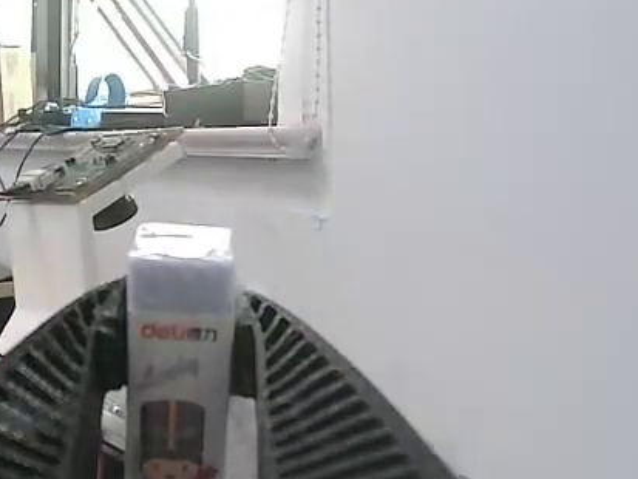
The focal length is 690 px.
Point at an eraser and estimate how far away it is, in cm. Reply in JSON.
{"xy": [176, 405], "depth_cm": 11.9}
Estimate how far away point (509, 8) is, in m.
0.543
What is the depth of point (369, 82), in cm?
64.9
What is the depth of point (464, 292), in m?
0.570
